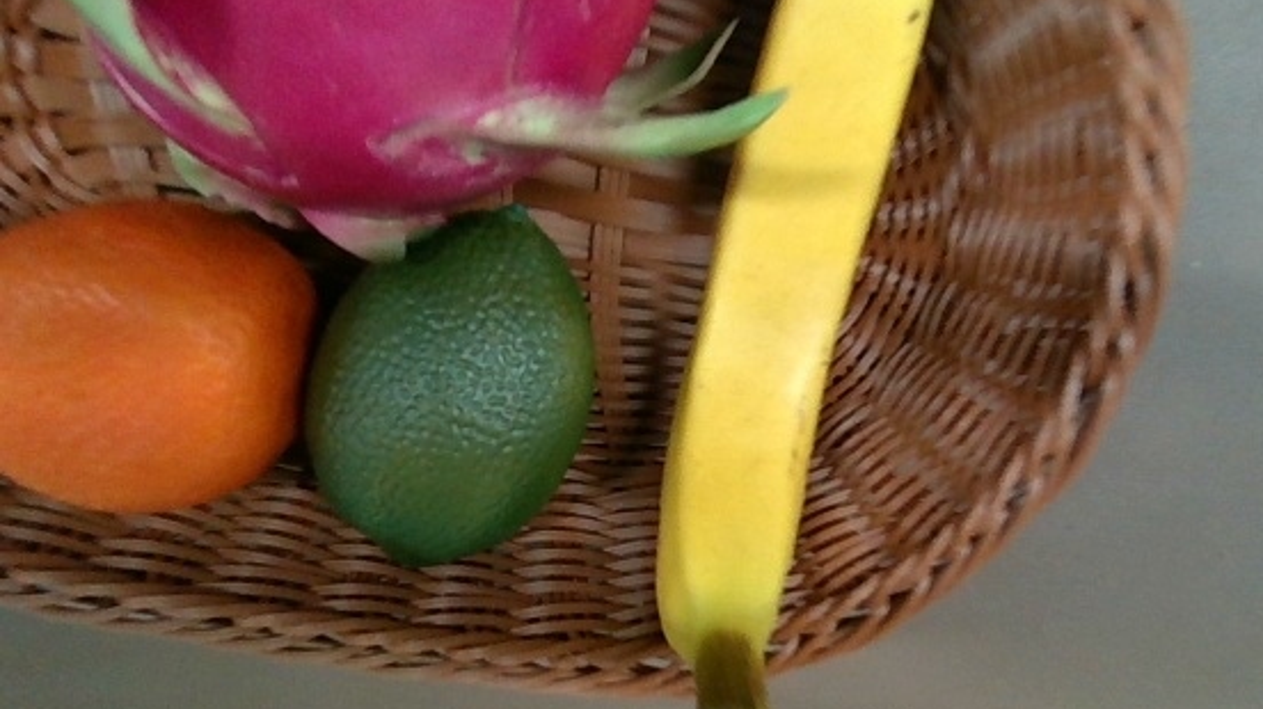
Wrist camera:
nearer item, the dragon fruit near [390, 17] vs the basket ... the dragon fruit
3D distance between the green fruit near [451, 383] and the banana near [804, 271] ... 0.082 m
the green fruit near [451, 383] z distance from camera ... 0.197 m
the green fruit near [451, 383] real width ... 0.073 m
the banana observed depth ... 0.199 m
